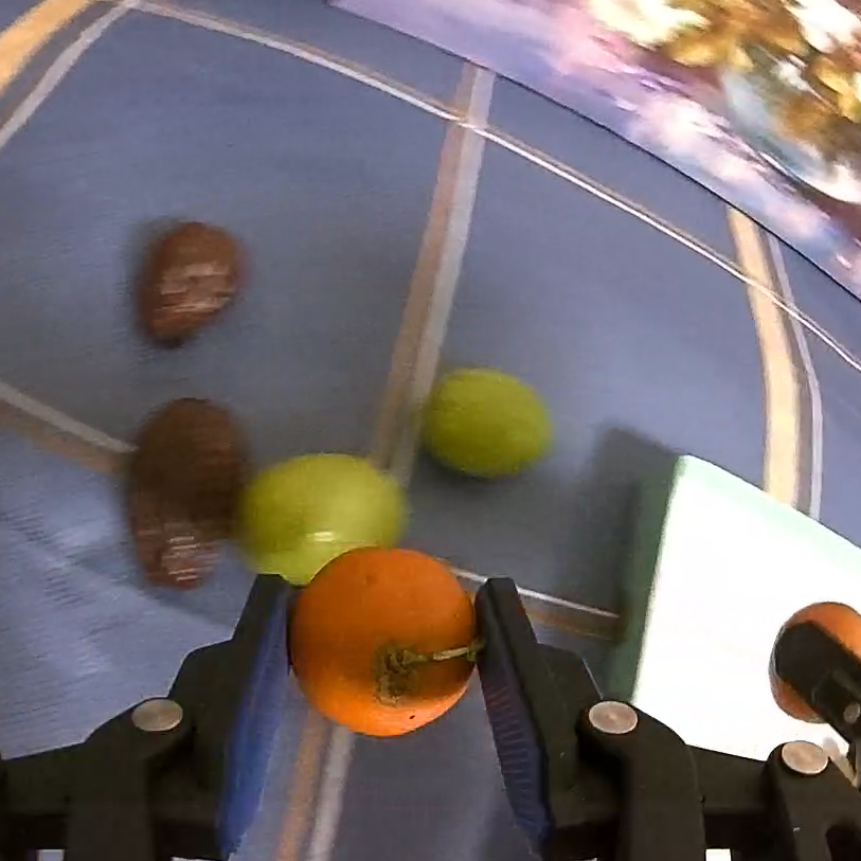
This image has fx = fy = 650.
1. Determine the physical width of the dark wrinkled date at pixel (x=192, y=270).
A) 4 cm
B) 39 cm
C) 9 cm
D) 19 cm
A) 4 cm
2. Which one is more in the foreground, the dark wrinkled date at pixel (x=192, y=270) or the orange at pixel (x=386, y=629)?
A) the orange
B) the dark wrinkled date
A) the orange
